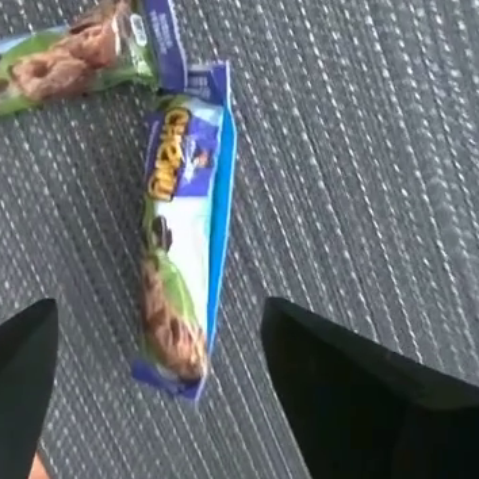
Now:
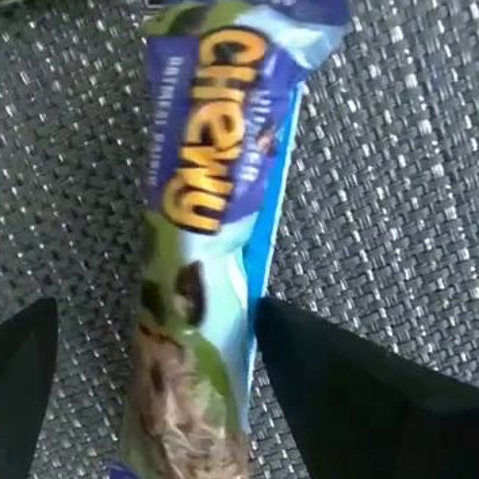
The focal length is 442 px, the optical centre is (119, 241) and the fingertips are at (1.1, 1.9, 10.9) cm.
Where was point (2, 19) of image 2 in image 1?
[81, 97]
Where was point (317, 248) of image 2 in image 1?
[257, 227]
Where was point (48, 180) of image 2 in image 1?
[103, 187]
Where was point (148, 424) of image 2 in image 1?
[145, 315]
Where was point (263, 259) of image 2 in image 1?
[222, 231]
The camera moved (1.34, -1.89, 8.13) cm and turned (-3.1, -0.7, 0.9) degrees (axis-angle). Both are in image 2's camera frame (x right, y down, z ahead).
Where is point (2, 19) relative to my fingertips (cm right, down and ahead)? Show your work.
In image 1: (81, 97)
Lens distortion: small
With the camera's turn undone = (81, 97) rotated by (3.1, 0.7, -0.9) degrees = (83, 71)
Disparity in x = 83 − 2 = 81 px
Pixels from centre = 83 − 119 = -36 px
Depth = (focal length × move right − pixels from centre × move ahead) / disparity = (442 × 1.34 − (-36) × 8.13) / 81 = (592.28 − (-292.68)) / 81 = 884.96 / 81 = 10.9 cm
Right of the camera = (x − centre x) × depth / focal length = (2 − 119) × 10.9 / 442 = -2.9 cm
Down from the camera = (y − centre y) × depth / focal length = (19 − 241) × 10.9 / 442 = -5.5 cm
Offset = (right, down, depth) − fingertips = (-2.9, -5.5, 10.9) − (1.1, 1.9, 10.9) = (-4.0, -7.4, 0.0) cm
Between the fingers? no
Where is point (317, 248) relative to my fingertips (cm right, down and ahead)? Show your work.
In image 1: (257, 227)
Lens distortion: small
With the camera's turn undone = (257, 227) rotated by (3.1, 0.7, -0.9) degrees = (263, 201)
Disparity in x = 263 − 317 = -54 px
Pixels from centre = 263 − 119 = 144 px
Depth = (focal length × move right − pixels from centre × move ahead) / disparity = (442 × 1.34 − 144 × 8.13) / (-54) = (592.28 − 1170.72) / (-54) = -578.44 / (-54) = 10.7 cm
Right of the camera = (x − centre x) × depth / focal length = (317 − 119) × 10.7 / 442 = 4.8 cm
Down from the camera = (y − centre y) × depth / focal length = (248 − 241) × 10.7 / 442 = 0.2 cm
Offset = (right, down, depth) − fingertips = (4.8, 0.2, 10.7) − (1.1, 1.9, 10.9) = (3.7, -1.7, -0.2) cm
Between the fingers? maybe
